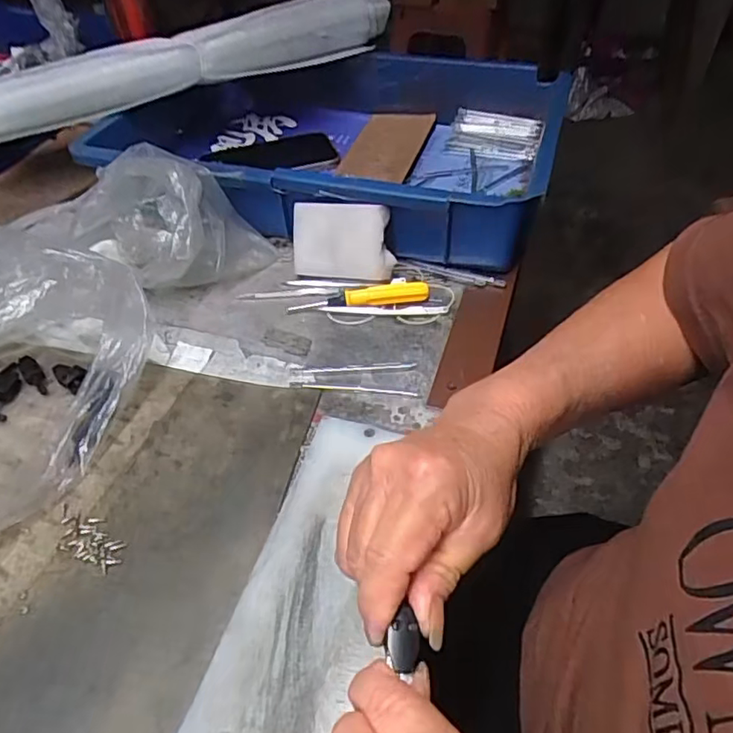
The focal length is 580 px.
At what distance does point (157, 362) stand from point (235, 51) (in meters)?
0.335

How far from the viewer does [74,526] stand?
353 mm

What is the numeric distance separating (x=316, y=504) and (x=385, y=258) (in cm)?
21.6

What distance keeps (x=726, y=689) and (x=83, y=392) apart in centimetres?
38.9

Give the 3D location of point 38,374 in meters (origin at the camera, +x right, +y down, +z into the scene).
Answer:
(-0.242, 0.006, 0.429)

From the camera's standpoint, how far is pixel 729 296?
27.7 centimetres

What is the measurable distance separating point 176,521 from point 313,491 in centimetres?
8.7

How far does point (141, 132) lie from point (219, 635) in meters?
0.498

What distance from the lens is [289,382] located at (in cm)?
42.7

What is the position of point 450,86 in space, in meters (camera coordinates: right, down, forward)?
(0.091, -0.302, 0.629)

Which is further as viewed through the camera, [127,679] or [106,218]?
[106,218]

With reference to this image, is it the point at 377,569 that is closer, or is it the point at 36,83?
the point at 377,569

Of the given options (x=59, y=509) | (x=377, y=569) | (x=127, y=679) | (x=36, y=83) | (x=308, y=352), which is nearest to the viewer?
(x=377, y=569)

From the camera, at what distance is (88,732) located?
27.9 centimetres

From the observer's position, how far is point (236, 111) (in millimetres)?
692

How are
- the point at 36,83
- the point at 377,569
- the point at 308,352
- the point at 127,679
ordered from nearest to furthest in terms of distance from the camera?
1. the point at 377,569
2. the point at 127,679
3. the point at 308,352
4. the point at 36,83

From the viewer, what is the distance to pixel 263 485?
1.219 ft

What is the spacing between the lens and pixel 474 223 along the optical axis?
0.461 metres

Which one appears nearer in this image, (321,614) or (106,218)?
(321,614)

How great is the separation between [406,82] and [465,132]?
0.298 feet

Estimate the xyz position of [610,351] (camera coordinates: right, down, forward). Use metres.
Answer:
(0.130, -0.008, 0.311)

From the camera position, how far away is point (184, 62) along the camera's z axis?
1.840 ft

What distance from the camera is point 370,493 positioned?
243 millimetres
